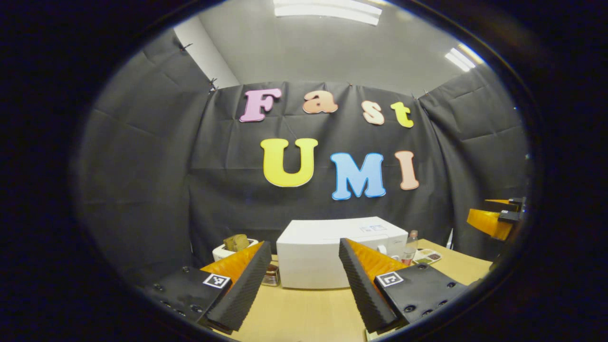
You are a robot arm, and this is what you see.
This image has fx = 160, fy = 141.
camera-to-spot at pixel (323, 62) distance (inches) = 70
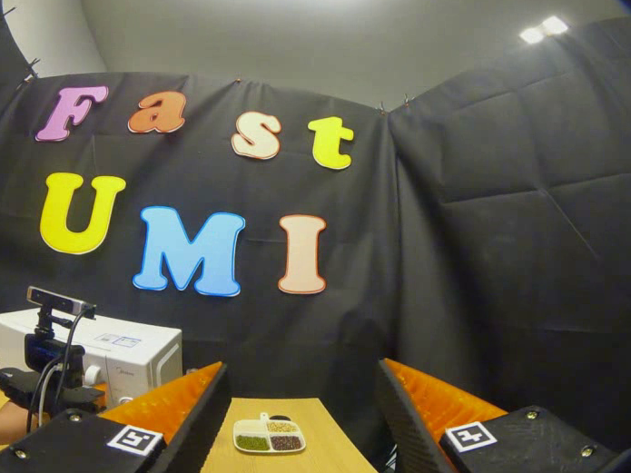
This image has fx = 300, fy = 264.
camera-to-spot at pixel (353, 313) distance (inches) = 39
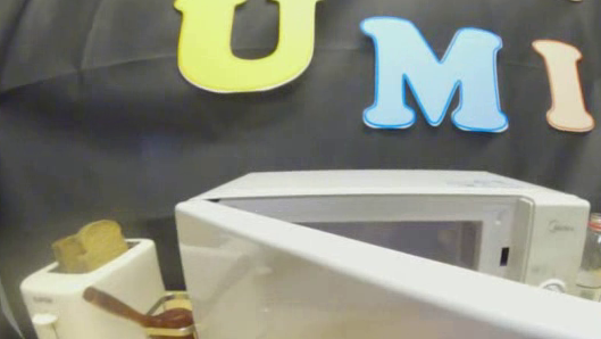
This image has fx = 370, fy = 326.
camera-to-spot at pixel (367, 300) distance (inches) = 6
